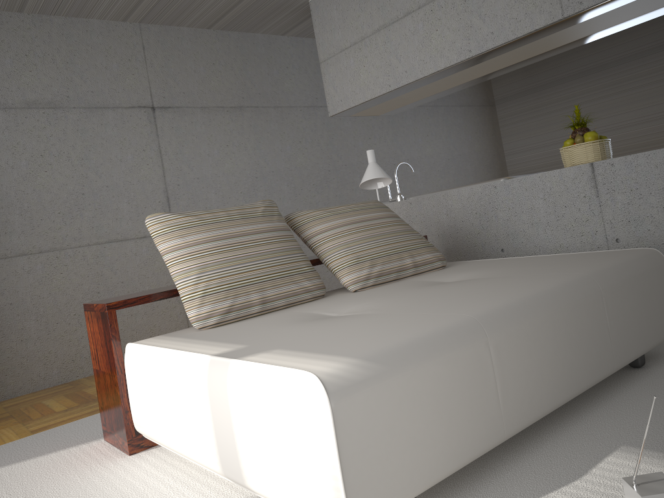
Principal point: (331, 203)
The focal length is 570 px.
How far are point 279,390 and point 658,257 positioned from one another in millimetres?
2082

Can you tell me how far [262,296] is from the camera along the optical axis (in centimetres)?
282

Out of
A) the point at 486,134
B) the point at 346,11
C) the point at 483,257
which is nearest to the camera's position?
the point at 483,257

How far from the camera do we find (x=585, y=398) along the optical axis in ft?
7.89

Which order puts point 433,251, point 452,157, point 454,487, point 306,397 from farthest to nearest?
1. point 452,157
2. point 433,251
3. point 454,487
4. point 306,397

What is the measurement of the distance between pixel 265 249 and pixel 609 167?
2.21m

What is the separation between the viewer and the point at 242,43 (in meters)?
6.22

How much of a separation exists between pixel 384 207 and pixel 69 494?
2326 millimetres

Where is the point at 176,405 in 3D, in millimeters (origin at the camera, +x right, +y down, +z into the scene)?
(-604, 784, 2219)

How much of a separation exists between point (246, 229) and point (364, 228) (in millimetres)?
745

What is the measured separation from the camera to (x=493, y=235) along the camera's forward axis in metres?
4.31

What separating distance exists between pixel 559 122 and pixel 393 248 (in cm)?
575

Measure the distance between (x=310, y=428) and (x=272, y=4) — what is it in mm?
4877

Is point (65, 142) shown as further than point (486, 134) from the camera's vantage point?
No

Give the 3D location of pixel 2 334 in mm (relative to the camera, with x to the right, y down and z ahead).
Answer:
(-2581, 1031, 4486)

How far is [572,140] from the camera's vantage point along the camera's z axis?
4.06 metres

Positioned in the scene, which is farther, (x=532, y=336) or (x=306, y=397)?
(x=532, y=336)

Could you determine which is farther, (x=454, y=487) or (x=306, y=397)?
(x=454, y=487)

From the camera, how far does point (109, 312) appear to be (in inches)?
106

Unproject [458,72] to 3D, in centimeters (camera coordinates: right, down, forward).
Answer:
(104, -107, 472)

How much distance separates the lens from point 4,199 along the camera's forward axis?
4622mm

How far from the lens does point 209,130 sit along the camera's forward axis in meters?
5.83

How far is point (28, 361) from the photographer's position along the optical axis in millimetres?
4570
